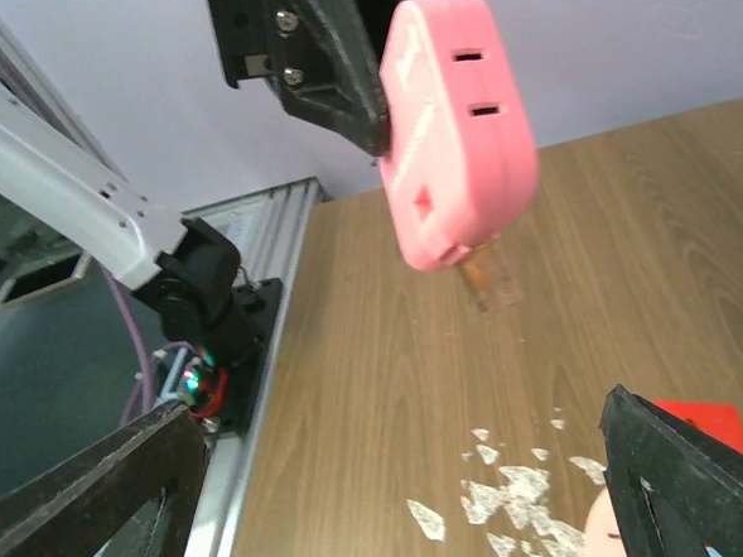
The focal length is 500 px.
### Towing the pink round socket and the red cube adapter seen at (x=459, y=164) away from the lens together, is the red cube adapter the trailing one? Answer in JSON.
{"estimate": "yes"}

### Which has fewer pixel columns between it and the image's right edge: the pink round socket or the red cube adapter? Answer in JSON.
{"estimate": "the pink round socket"}

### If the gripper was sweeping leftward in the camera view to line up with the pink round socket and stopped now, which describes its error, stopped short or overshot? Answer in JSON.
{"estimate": "overshot"}

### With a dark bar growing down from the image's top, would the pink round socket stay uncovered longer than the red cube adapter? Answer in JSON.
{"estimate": "yes"}

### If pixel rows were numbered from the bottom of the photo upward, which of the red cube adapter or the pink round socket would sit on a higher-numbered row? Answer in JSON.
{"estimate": "the red cube adapter"}

